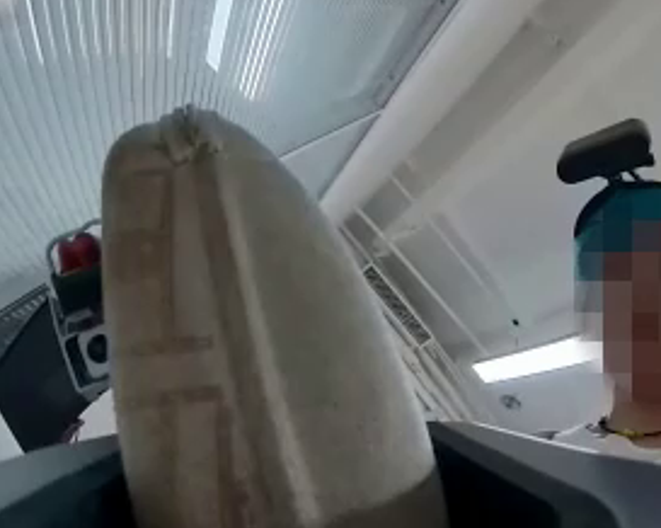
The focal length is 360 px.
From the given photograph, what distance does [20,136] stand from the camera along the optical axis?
444 mm

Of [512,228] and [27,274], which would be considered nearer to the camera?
[27,274]

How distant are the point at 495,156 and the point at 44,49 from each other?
2600mm

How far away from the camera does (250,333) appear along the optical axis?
0.071 metres

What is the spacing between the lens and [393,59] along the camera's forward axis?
1.230 metres

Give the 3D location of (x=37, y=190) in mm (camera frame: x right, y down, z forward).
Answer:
(-551, -136, 558)

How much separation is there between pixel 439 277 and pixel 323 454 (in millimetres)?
3470

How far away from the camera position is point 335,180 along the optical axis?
206.0 cm

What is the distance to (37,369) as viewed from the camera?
70.9cm

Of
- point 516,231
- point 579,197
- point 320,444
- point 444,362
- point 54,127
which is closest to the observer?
point 320,444

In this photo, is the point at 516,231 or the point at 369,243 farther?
the point at 369,243

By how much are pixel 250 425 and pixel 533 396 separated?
11.447ft

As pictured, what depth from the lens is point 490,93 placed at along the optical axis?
2.303 metres

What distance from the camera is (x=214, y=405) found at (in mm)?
67

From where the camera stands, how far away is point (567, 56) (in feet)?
5.694

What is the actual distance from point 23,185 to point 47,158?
71 mm

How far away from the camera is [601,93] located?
1.783m

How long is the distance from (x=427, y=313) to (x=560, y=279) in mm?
1361

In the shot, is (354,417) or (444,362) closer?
(354,417)

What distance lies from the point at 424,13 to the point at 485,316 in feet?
8.974

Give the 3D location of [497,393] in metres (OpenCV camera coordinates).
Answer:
(1.534, 1.190, 3.130)

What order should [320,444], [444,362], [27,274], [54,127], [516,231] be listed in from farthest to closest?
[444,362] > [516,231] > [27,274] > [54,127] > [320,444]

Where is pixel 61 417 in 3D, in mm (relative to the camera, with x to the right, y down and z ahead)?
(-697, 415, 780)
